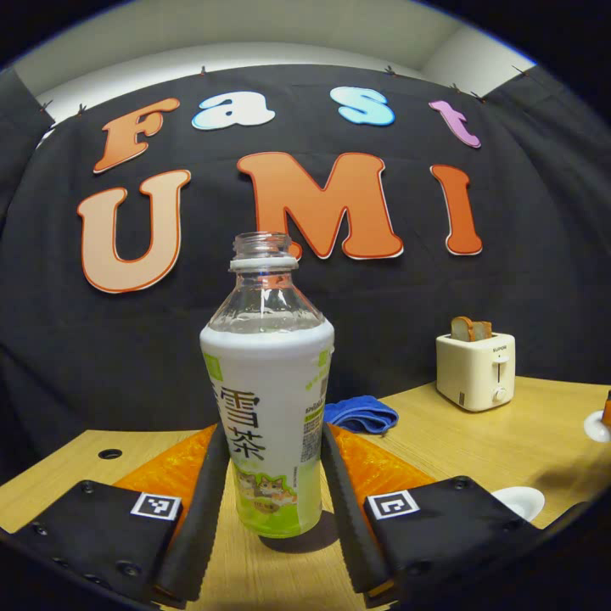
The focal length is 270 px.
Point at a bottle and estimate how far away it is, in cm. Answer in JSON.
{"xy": [266, 336], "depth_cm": 8.7}
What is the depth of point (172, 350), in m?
0.532
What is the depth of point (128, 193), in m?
0.509
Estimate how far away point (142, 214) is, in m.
0.509
